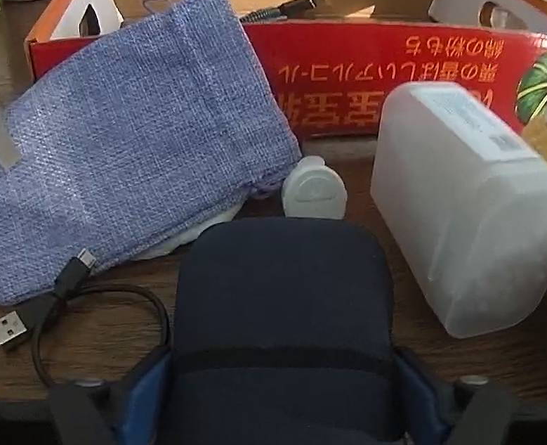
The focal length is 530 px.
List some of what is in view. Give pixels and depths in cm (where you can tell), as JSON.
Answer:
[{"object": "dark navy fabric case", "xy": [284, 323], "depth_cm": 13.5}, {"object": "red cardboard box", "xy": [428, 70]}]

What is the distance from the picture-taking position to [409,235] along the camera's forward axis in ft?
0.632

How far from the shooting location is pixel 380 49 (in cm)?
24.2

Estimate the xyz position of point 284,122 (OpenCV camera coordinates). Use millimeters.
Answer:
(5, -43, 223)

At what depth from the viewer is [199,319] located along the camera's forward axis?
5.46 inches

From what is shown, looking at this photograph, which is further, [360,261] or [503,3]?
[503,3]

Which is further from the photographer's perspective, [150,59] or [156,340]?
[150,59]

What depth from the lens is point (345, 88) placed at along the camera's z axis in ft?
0.837

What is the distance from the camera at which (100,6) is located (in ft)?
1.180

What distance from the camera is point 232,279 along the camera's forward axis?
0.148m

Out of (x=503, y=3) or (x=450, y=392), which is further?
(x=503, y=3)

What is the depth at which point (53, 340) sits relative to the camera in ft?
0.577

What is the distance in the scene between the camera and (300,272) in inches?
5.89

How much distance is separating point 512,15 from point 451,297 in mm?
293

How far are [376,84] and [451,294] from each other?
0.429 feet

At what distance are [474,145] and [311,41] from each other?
10.6 centimetres

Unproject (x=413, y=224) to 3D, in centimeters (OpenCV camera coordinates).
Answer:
(5.1, 0.1, 18.7)

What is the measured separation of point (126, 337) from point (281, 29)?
14.7 centimetres
